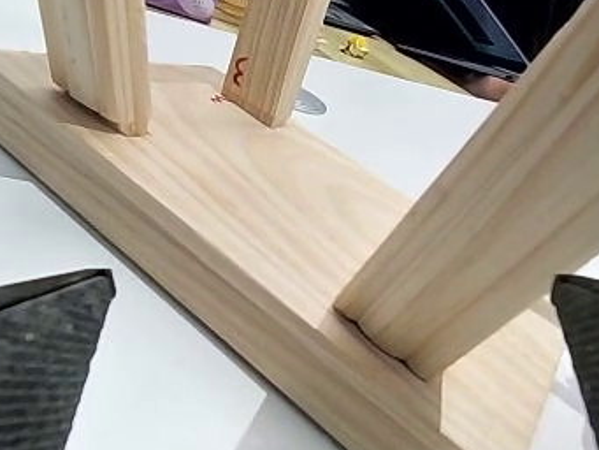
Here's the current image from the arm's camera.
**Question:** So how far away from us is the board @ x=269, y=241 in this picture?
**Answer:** 18.3 cm.

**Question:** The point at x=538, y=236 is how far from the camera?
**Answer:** 12.1 cm.

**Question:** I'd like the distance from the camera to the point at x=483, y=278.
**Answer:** 13.2 cm.

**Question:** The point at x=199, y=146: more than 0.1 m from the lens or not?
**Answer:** Yes.

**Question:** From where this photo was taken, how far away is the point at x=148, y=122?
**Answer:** 21.5 cm.

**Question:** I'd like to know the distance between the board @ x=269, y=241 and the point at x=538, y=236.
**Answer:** 9.1 cm.

